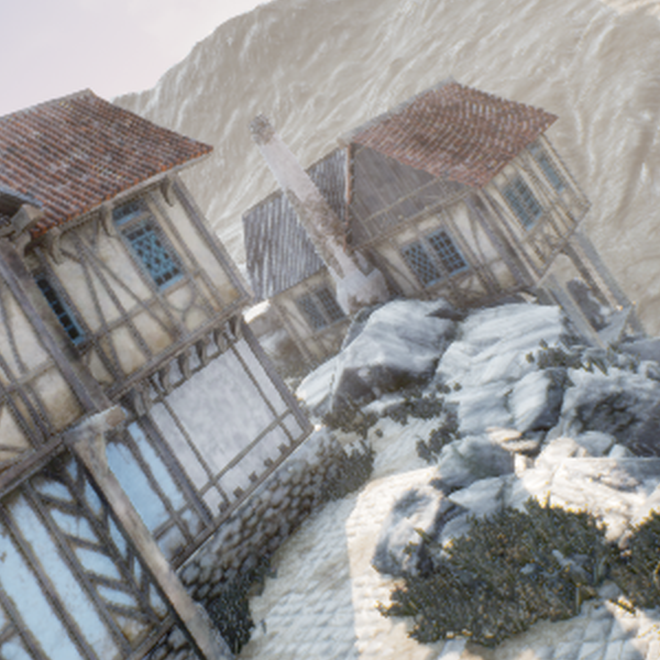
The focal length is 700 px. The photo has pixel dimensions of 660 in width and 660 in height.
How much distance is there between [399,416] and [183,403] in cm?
481

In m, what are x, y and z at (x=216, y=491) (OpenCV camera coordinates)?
(-2.14, 2.88, 13.16)

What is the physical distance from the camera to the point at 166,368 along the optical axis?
12.6 meters

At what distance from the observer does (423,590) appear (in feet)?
31.0

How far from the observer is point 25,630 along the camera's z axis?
895 cm

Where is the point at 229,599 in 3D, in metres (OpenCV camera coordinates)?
(-1.72, 4.32, 12.08)

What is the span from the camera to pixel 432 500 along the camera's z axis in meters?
10.5

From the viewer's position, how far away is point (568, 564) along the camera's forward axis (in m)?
8.22

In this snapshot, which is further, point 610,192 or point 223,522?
point 610,192

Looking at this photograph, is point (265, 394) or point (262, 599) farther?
point (265, 394)

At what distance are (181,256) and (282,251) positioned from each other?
11536 mm

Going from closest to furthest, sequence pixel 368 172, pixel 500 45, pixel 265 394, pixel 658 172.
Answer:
pixel 265 394, pixel 368 172, pixel 658 172, pixel 500 45

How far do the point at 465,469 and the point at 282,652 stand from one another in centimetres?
365

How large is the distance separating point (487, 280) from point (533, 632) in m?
13.0

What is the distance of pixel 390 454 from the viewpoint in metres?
14.6

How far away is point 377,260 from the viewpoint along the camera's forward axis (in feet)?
70.8

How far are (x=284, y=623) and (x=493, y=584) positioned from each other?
3.77 m

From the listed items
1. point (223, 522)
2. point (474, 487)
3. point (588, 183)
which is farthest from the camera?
point (588, 183)

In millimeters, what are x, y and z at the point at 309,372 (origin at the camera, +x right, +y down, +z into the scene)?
(-844, 1339, 24584)

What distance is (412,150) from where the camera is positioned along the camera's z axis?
1964cm

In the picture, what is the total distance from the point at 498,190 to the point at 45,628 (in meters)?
15.6

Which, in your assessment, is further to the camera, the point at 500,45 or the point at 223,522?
the point at 500,45

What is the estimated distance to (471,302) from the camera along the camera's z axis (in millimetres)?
20776
